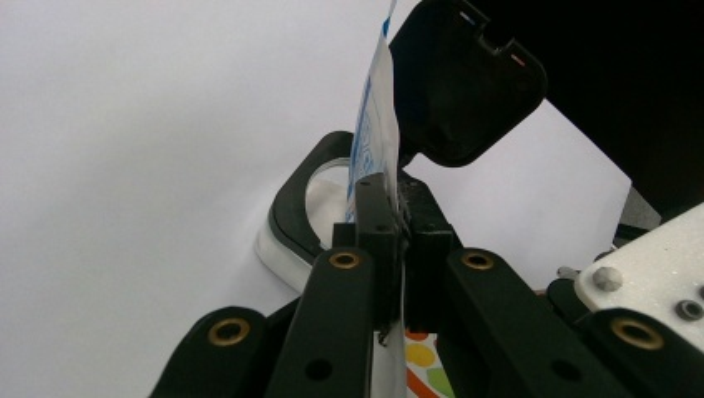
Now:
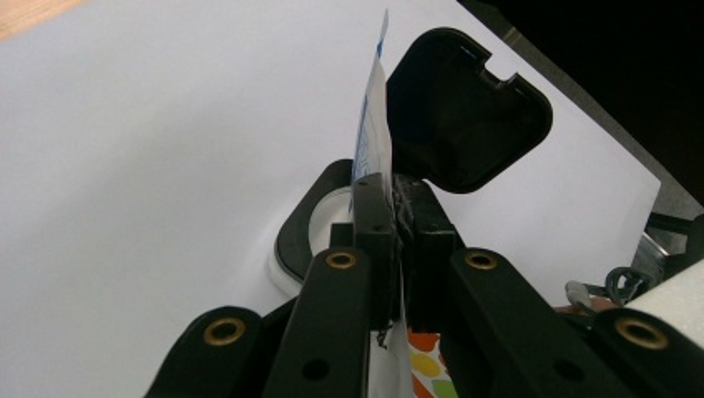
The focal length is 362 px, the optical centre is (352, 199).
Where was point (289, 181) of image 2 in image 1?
[280, 163]
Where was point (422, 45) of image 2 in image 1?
[423, 10]
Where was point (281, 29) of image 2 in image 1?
[273, 16]
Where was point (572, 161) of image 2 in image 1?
[552, 158]
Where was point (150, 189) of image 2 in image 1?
[135, 165]
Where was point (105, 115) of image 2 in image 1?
[89, 87]
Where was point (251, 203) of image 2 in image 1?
[240, 182]
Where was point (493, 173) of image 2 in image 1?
[488, 144]
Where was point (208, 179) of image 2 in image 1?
[196, 157]
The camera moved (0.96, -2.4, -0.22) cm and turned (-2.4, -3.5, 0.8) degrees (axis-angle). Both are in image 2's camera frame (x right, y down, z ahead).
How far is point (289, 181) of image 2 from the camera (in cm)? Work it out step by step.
Match in image 1: (280, 163)
Lens distortion: small
With the camera's turn undone = (280, 163) rotated by (2.4, 3.5, -0.8) degrees = (302, 149)
Disparity in y = 149 - 181 = -32 px
Pixels from centre = 149 - 199 = -50 px
Depth = (focal length · move down - pixels from centre · move ahead) / disparity = (362 · (-2.4) - (-50) · (-0.22)) / (-32) = (-868.8 - 11) / (-32) = -879.8 / (-32) = 27.5 cm
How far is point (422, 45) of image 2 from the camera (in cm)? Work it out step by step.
Match in image 1: (423, 10)
Lens distortion: small
With the camera's turn undone = (423, 10) rotated by (2.4, 3.5, -0.8) degrees = (445, -14)
Disparity in y = -14 - 45 = -59 px
Pixels from centre = -14 - 199 = -213 px
Depth = (focal length · move down - pixels from centre · move ahead) / disparity = (362 · (-2.4) - (-213) · (-0.22)) / (-59) = (-868.8 - 46.86) / (-59) = -915.66 / (-59) = 15.5 cm
